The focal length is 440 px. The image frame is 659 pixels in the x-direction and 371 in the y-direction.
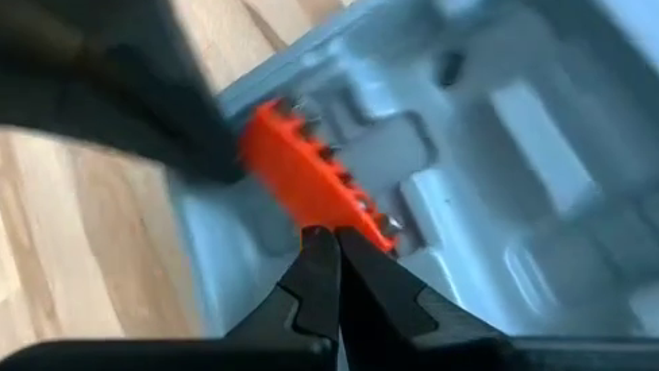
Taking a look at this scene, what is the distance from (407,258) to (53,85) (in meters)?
0.088

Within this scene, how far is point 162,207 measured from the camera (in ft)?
0.491

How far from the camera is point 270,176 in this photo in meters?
0.116

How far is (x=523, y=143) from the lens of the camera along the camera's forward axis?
0.107 metres

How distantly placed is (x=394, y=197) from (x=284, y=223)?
0.033 m

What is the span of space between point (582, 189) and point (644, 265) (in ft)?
0.062

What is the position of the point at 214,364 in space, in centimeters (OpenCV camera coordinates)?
(-0.9, 1.4, 3.3)

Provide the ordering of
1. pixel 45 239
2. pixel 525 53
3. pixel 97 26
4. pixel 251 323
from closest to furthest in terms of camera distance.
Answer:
pixel 251 323 → pixel 97 26 → pixel 525 53 → pixel 45 239

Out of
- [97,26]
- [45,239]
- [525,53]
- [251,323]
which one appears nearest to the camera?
[251,323]

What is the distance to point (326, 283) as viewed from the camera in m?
0.075

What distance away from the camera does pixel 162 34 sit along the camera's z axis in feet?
0.290

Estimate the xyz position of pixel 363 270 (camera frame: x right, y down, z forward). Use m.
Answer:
(0.006, 0.016, 0.081)

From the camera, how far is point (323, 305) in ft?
0.220

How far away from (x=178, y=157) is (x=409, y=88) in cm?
6.6

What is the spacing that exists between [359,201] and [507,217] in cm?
3.5

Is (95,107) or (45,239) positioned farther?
(45,239)

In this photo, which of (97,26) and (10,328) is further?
(10,328)

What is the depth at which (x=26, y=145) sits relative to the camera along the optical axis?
0.604ft

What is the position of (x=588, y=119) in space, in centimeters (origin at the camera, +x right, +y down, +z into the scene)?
(5.8, -1.5, 10.1)

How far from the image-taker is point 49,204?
0.173 meters

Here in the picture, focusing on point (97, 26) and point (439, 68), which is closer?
point (97, 26)

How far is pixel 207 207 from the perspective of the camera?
12.9 cm

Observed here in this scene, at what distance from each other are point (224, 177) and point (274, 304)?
6.7cm
